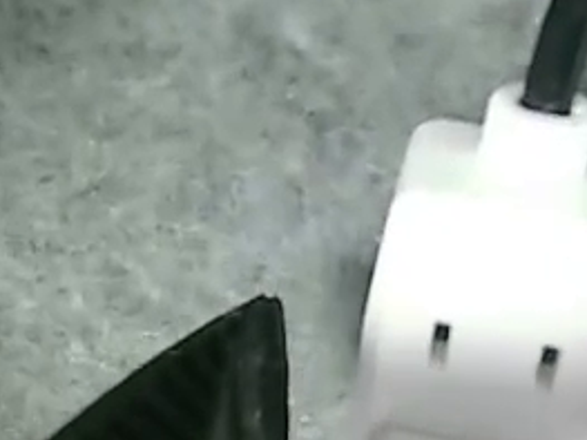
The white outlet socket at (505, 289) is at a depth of 0.127 meters.
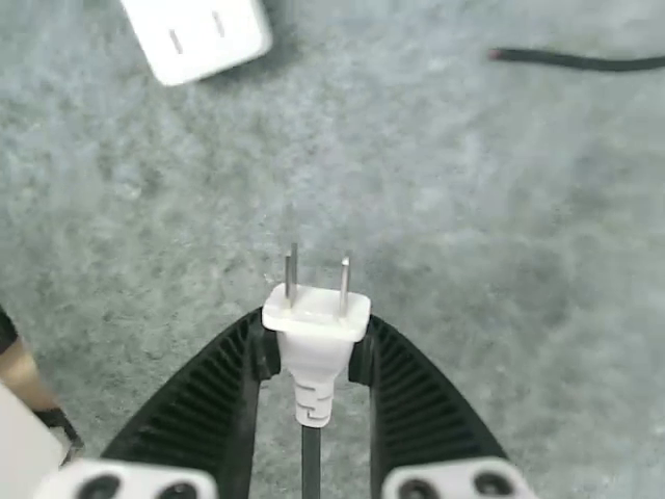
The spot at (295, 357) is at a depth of 0.127 meters.
